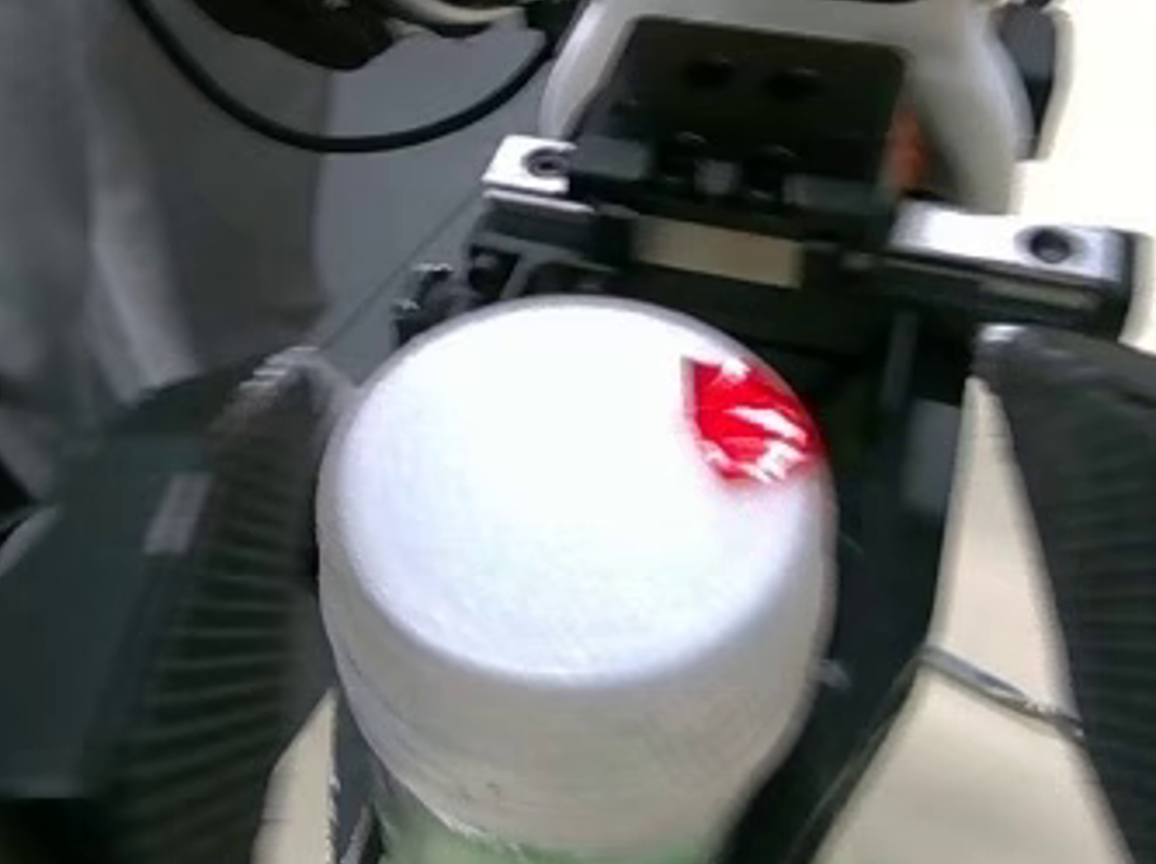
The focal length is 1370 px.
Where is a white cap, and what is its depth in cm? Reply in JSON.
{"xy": [578, 619], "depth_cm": 8.7}
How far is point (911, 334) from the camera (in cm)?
14.9
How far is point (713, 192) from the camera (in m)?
0.16
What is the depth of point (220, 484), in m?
0.09
